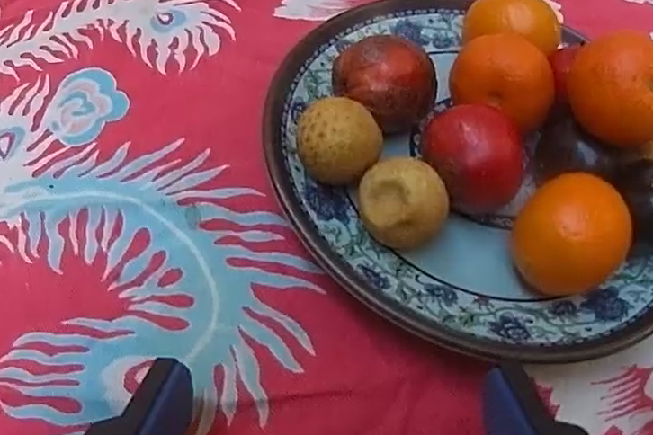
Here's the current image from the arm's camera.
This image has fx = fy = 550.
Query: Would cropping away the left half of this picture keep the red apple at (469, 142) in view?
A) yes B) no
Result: A) yes
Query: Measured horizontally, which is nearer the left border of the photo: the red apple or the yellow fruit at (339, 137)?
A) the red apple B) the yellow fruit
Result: B) the yellow fruit
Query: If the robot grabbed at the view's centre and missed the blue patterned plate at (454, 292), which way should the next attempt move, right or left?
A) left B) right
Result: B) right
